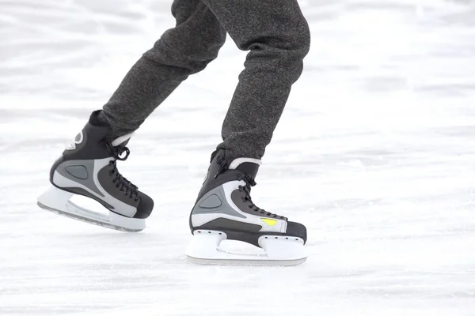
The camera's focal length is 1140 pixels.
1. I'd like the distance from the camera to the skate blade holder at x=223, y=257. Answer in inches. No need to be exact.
108
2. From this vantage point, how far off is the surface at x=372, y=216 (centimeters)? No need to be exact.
319
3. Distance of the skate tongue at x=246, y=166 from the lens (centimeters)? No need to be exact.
283
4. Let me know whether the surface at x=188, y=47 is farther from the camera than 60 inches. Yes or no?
Yes.
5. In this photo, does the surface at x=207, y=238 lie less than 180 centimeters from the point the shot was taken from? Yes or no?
No.
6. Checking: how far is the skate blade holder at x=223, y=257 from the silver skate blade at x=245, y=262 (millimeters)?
55
